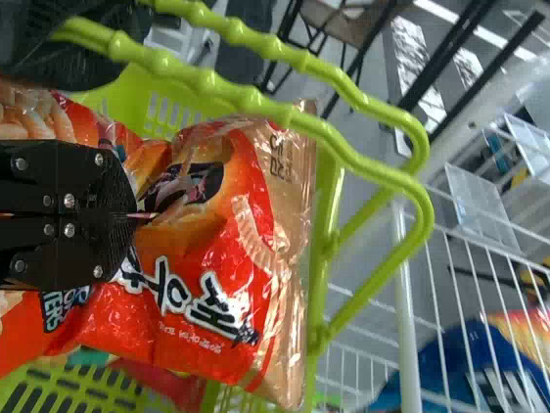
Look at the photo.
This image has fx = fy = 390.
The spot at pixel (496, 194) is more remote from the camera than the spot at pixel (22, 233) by 219.0 centimeters.
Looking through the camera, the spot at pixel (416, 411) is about 23.2 centimeters away.
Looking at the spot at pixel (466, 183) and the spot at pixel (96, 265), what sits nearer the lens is the spot at pixel (96, 265).
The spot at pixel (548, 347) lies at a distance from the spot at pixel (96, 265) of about 38.8 centimeters.
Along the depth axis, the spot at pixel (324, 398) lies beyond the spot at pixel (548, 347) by 38.4 centimeters.
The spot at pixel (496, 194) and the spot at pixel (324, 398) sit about 203.1 centimeters from each other.
